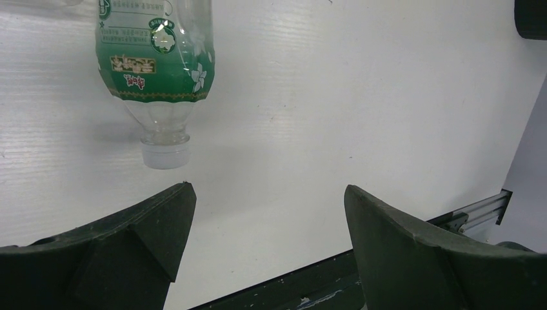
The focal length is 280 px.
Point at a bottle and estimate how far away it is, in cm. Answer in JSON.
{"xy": [154, 32], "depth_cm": 13.7}
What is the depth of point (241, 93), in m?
0.238
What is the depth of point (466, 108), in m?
0.445
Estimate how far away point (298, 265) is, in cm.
35.5
